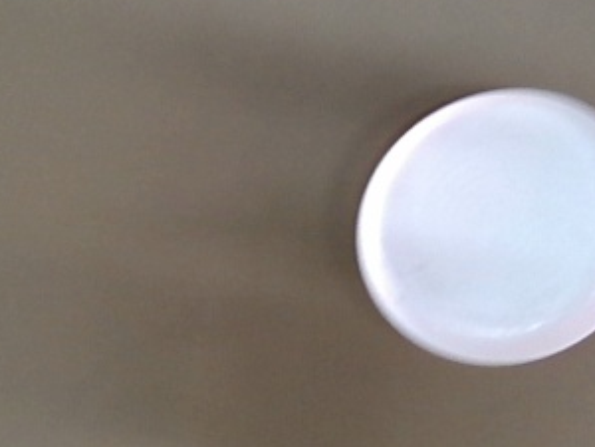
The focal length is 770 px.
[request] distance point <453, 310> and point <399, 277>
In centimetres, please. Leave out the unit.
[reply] 5
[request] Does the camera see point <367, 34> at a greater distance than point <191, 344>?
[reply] Nope.
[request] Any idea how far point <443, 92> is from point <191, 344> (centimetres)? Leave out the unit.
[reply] 25
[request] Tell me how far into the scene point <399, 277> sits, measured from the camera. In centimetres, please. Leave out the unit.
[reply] 52
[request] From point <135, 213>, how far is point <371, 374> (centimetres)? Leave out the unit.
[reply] 20
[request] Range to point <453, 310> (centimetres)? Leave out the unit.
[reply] 53
